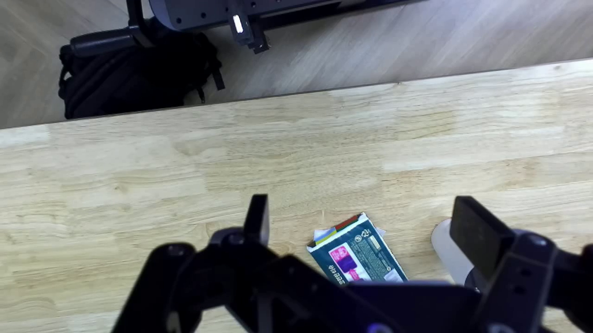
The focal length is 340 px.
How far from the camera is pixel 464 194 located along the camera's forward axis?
0.56m

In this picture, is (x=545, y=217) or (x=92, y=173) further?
(x=545, y=217)

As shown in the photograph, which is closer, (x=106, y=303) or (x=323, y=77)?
(x=106, y=303)

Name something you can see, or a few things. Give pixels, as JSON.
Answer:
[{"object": "mug", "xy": [449, 250]}]

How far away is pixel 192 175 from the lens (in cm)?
53.9

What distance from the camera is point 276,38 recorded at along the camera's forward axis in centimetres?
126.7

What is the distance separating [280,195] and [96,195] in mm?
295

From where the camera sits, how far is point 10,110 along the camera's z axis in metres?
1.31

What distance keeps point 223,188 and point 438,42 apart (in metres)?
1.11

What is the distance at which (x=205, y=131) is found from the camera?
518 millimetres

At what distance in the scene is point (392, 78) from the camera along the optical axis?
1.32 meters

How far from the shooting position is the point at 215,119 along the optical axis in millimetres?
513

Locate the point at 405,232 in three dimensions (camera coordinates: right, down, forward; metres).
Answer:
(0.181, 0.109, 0.575)

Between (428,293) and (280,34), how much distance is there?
4.228 ft

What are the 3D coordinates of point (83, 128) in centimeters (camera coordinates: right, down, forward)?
(-32.5, -6.0, 51.4)

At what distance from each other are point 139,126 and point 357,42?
3.219 feet

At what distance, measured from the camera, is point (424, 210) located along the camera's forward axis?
563mm

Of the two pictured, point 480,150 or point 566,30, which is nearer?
point 480,150
